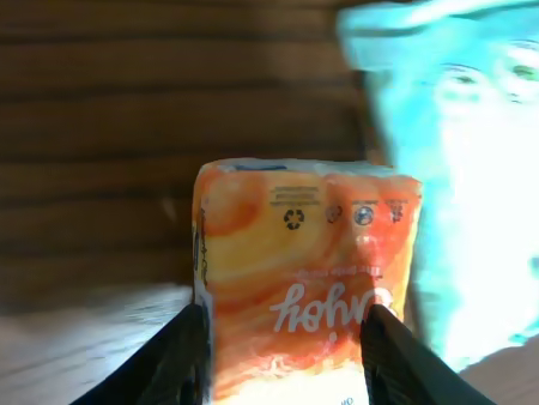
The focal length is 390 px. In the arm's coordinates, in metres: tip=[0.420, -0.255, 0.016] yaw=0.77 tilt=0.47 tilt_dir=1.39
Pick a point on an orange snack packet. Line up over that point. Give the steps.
Orange snack packet: pixel (307, 272)
Spot straight below the gripper: (277, 327)
Offset right in the image ≈ 0.002 m
Offset up in the image ≈ 0.018 m
Image right, in the arm's axes = (cos(yaw), sin(yaw)) = (cos(0.77), sin(0.77)) = (0.718, 0.696)
Image up, in the arm's axes = (-sin(yaw), cos(yaw)) = (-0.696, 0.718)
Move = offset right * image right + offset up * image up = 0.002 * (0.718, 0.696) + 0.018 * (-0.696, 0.718) = (-0.011, 0.014) m
Target = tip + move = (0.420, -0.255) + (-0.011, 0.014) = (0.409, -0.241) m
Distance to move = sqrt((-0.011)^2 + 0.014^2) = 0.018 m
Lined up before the move (within 0.02 m)? 0.018 < 0.02, so yes
